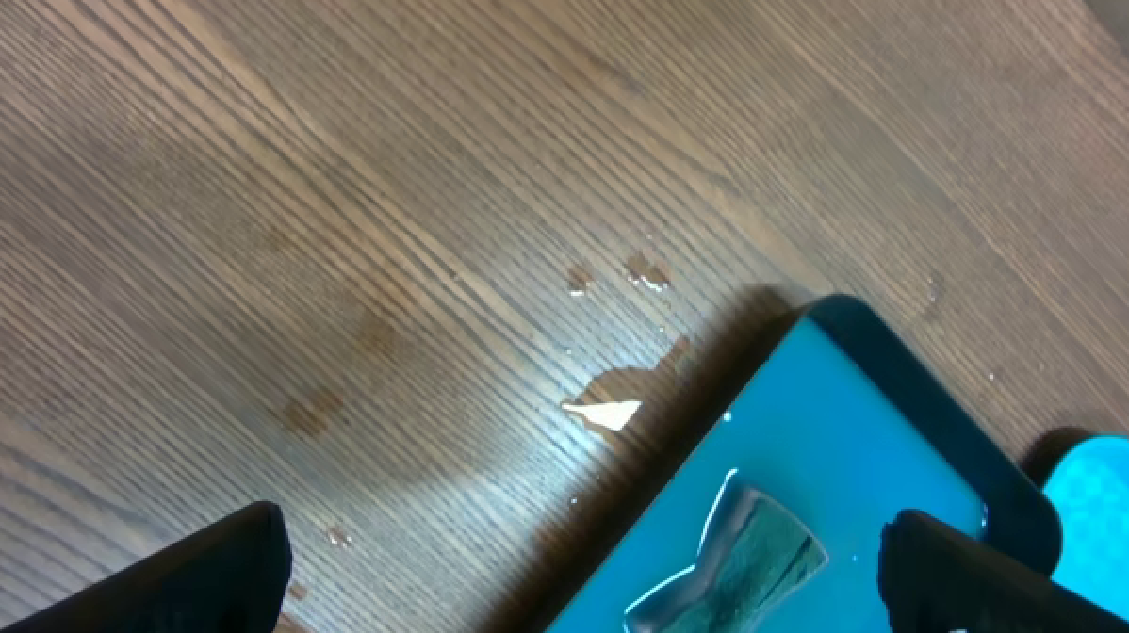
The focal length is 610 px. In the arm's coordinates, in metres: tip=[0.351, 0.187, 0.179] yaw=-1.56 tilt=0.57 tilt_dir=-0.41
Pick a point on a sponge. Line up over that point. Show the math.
Sponge: at (736, 573)
Where the gripper would land: (479, 416)
Error right in the picture ≈ 0.113 m
Error up in the picture ≈ -0.069 m
Picture right, in the arm's axes = (cos(yaw), sin(yaw)) = (cos(-1.56), sin(-1.56)) = (0.011, -1.000)
Picture up, in the arm's axes = (-sin(yaw), cos(yaw)) = (1.000, 0.011)
Move = error right · picture right + error up · picture up = 0.113 · (0.011, -1.000) + (-0.069) · (1.000, 0.011) = (-0.068, -0.114) m
New position = tip + move = (0.351, 0.187) + (-0.068, -0.114) = (0.283, 0.073) m
Length of the move = √((-0.068)² + (-0.114)²) = 0.133 m
Already lined up (within 0.02 m)? 0.133 ≥ 0.02, so no
